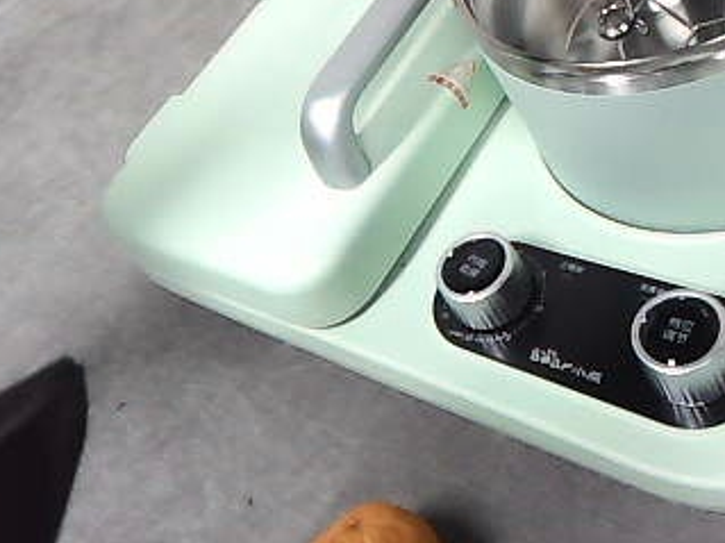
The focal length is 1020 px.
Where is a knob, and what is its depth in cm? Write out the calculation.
Location: (685, 337)
Opposite edges: (660, 294), (718, 399)
Apparent size = sqrt((718 - 660)^2 + (399 - 294)^2) = 120 px
True size: about 3.9 cm
Depth = focal length * true size / apparent size = 1020 * 3.9 / 120 = 33.1 cm
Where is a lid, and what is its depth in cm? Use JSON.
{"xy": [589, 7], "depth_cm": 39.8}
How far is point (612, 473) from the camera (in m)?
0.357
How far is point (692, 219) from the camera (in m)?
0.383
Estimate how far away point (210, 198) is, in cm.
46.9
